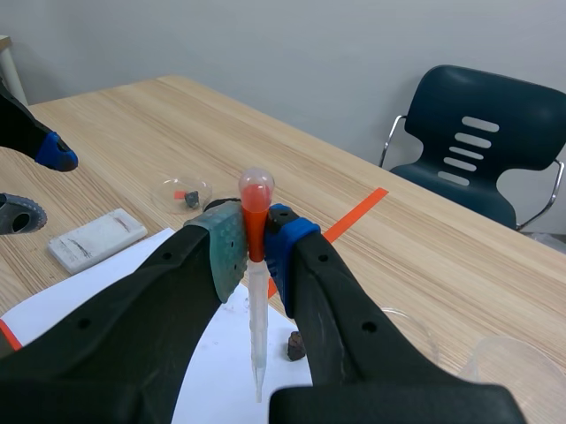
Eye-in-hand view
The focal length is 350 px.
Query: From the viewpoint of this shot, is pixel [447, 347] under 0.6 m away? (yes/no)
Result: yes
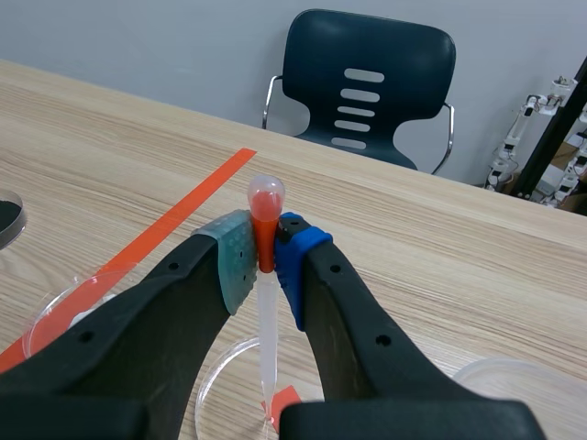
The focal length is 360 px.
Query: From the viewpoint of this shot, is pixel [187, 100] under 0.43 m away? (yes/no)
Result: no
